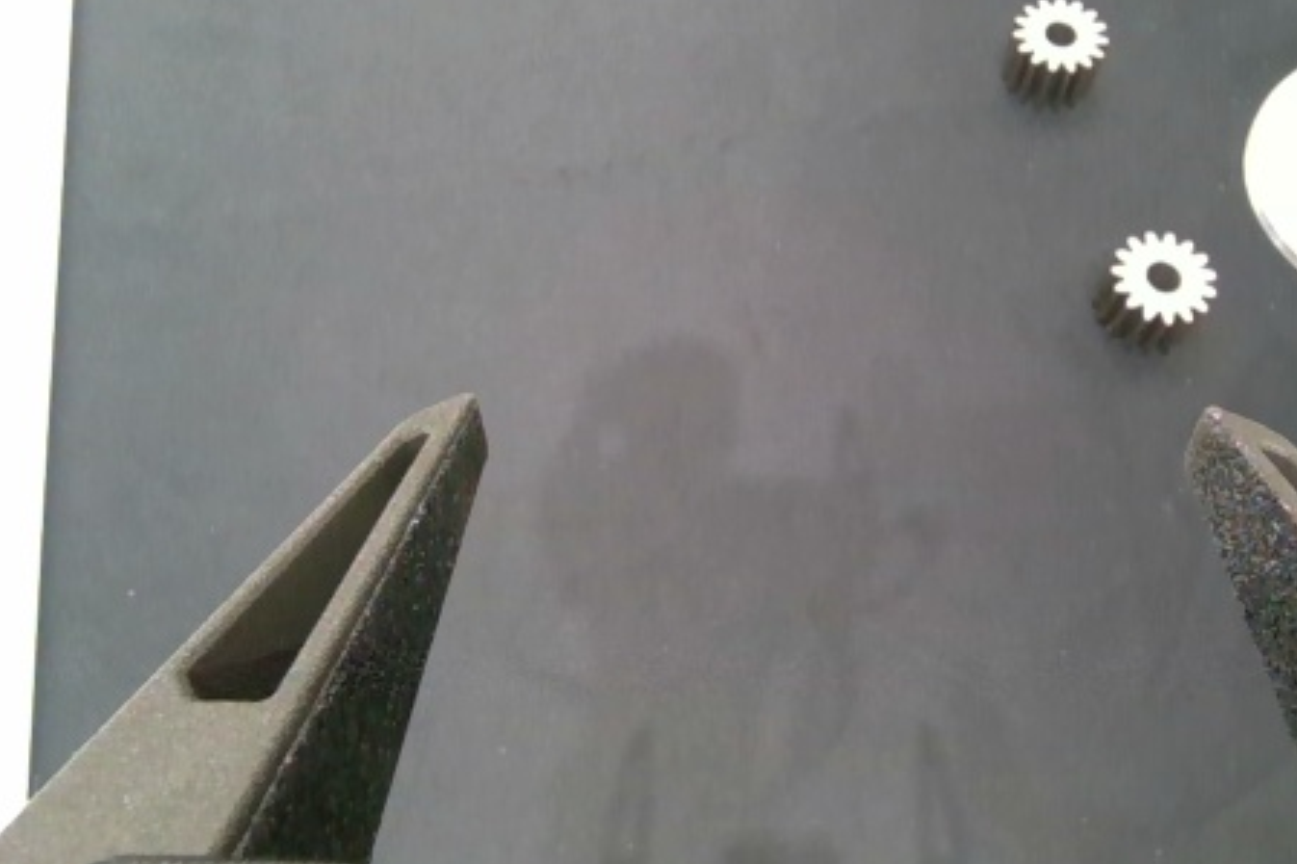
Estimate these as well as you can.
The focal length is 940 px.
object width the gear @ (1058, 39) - 40 mm.
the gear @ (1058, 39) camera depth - 427 mm.
